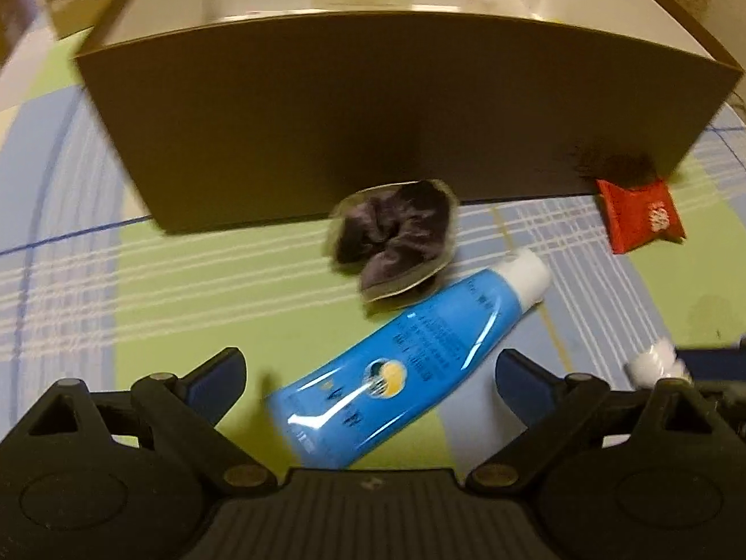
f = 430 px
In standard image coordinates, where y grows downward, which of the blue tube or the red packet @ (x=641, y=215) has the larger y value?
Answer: The blue tube
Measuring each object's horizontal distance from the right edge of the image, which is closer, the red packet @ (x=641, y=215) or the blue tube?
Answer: The red packet
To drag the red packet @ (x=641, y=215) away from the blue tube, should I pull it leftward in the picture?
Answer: No
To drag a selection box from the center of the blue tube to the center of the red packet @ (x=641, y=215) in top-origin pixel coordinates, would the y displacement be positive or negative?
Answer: Negative
